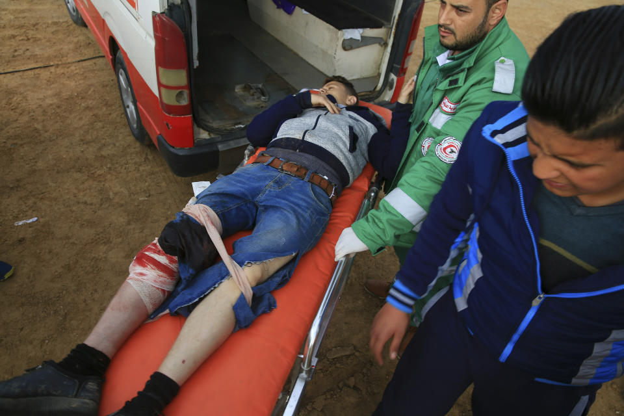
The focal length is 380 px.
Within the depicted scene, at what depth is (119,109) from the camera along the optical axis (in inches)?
167

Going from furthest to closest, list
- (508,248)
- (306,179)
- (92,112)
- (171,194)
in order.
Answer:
(92,112) → (171,194) → (306,179) → (508,248)

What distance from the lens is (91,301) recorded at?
254cm

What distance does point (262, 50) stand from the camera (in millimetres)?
4848

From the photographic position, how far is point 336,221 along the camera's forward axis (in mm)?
2283

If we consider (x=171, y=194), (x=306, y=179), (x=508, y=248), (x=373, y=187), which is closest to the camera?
(x=508, y=248)

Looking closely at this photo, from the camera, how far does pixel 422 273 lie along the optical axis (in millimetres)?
1390

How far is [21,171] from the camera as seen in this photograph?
3.35 meters

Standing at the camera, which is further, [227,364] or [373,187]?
[373,187]

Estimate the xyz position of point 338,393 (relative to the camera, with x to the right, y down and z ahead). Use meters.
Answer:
(0.16, 1.14, 2.33)

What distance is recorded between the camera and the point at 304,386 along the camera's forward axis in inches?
64.1

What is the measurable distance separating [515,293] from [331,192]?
3.99 ft

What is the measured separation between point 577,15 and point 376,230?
1.08 metres

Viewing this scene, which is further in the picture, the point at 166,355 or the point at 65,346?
the point at 65,346

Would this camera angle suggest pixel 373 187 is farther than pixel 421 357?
Yes

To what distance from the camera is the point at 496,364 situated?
132cm

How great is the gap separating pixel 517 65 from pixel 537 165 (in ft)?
3.11

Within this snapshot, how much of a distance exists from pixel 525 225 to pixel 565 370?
53 cm

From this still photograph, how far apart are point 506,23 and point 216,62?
11.1ft

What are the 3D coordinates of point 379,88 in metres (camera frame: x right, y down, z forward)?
(0.63, -1.13, 3.59)

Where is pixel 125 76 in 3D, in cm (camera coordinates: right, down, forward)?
(-165, -116, 336)

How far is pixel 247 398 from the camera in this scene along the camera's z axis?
1427 millimetres

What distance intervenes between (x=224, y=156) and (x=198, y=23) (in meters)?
3.52
